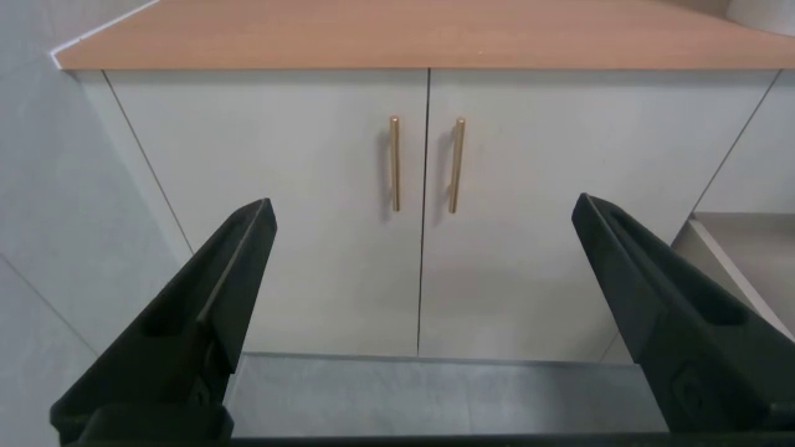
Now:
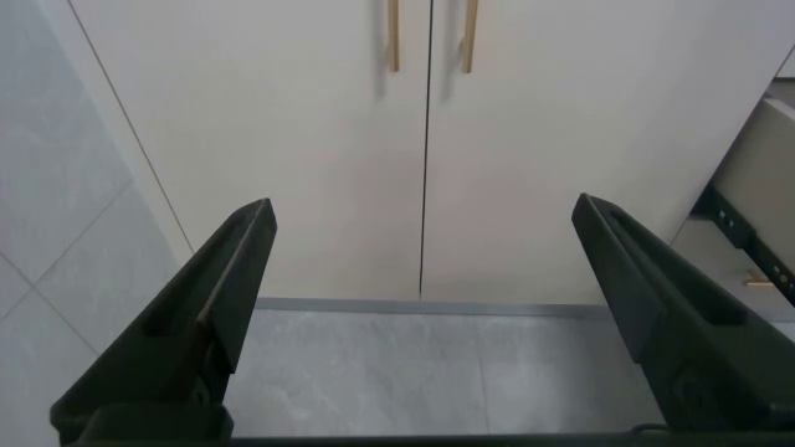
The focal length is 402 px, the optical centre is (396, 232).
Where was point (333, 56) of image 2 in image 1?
[348, 197]
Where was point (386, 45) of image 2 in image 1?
[390, 191]
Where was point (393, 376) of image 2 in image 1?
[396, 420]
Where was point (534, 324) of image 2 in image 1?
[518, 373]
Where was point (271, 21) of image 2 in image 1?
[300, 175]
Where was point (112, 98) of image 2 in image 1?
[170, 220]
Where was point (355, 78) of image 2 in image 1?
[365, 211]
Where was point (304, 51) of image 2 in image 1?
[326, 194]
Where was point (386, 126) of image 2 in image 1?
[390, 240]
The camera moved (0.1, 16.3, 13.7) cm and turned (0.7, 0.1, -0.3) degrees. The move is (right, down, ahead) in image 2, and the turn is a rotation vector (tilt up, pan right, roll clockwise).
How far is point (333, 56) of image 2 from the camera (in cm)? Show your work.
Match in image 1: (348, 197)
Lens distortion: small
Corrected for the turn = (348, 197) rotated by (-0.7, -0.1, 0.3) degrees = (348, 202)
Disparity in y = 202 - 56 = 146 px
Pixels from centre = 202 - 232 = -30 px
Depth = (focal length * move down - pixels from centre * move ahead) / disparity = (402 * 16.3 - (-30) * 13.7) / 146 = (6552.6 - (-411)) / 146 = 6963.6 / 146 = 47.7 cm
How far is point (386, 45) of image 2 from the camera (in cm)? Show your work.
Match in image 1: (390, 191)
Lens distortion: small
Corrected for the turn = (390, 191) rotated by (-0.7, -0.1, 0.3) degrees = (390, 196)
Disparity in y = 196 - 45 = 151 px
Pixels from centre = 196 - 232 = -36 px
Depth = (focal length * move down - pixels from centre * move ahead) / disparity = (402 * 16.3 - (-36) * 13.7) / 151 = (6552.6 - (-493.2)) / 151 = 7045.8 / 151 = 46.7 cm
